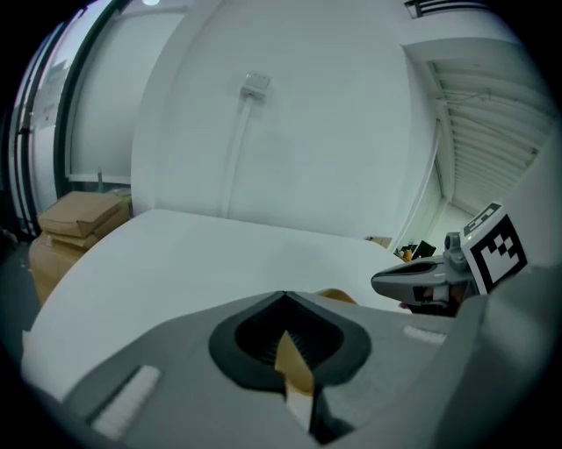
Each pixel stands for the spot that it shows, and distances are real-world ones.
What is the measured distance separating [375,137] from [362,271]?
0.696 metres

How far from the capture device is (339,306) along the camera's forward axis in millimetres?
75

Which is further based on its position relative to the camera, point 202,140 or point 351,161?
point 351,161

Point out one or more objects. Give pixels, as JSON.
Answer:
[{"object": "container", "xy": [337, 295]}]

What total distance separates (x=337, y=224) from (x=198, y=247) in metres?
0.683

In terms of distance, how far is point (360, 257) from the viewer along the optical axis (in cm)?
49.8

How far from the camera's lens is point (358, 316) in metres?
0.059

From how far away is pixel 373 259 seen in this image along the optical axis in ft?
1.688

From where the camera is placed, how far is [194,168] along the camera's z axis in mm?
379

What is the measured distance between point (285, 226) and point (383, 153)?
0.734 meters

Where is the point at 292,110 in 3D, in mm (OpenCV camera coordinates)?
(42, -420, 394)

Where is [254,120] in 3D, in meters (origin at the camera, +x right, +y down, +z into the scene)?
(-0.092, -0.357, 0.376)

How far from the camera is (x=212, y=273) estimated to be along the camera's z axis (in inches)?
9.61

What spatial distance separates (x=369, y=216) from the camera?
32.24 inches

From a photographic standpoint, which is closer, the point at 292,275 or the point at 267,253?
the point at 292,275

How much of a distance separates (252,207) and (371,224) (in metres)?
0.872

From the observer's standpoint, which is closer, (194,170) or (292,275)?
(292,275)

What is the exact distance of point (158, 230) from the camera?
283 mm
